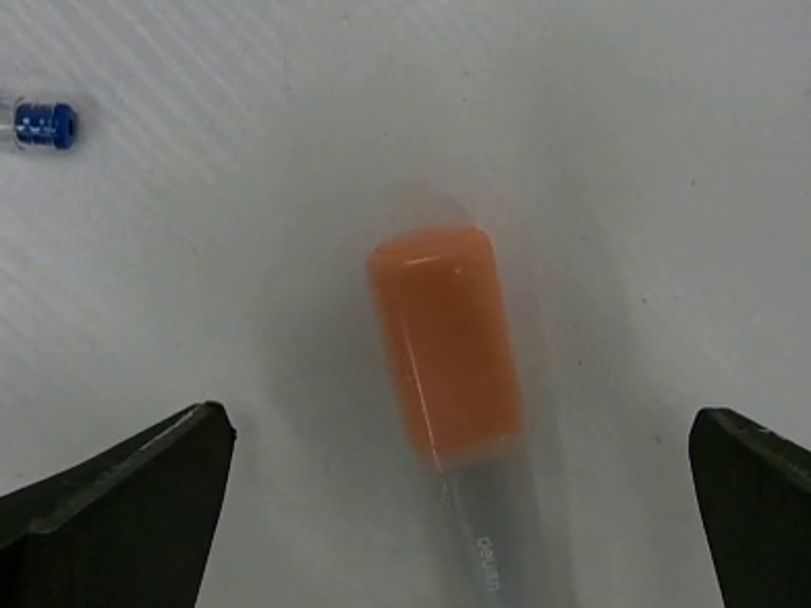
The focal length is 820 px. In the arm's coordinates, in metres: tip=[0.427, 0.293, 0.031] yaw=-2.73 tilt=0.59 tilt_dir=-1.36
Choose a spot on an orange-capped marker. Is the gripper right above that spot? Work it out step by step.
Orange-capped marker: pixel (446, 345)
Going straight down, the gripper lands at: (451, 407)
Gap right in the picture ≈ -0.001 m
Gap up in the picture ≈ 0.012 m
Picture right, in the arm's axes = (cos(yaw), sin(yaw)) = (cos(-2.73), sin(-2.73)) = (-0.916, -0.400)
Picture up, in the arm's axes = (-sin(yaw), cos(yaw)) = (0.400, -0.916)
Move = gap right × picture right + gap up × picture up = -0.001 × (-0.916, -0.400) + 0.012 × (0.400, -0.916) = (0.006, -0.011) m
Target = tip + move = (0.427, 0.293) + (0.006, -0.011) = (0.433, 0.282) m
Length of the move = √(0.006² + (-0.011)²) = 0.013 m
Lined up (within 0.02 m)? 0.013 < 0.02, so yes
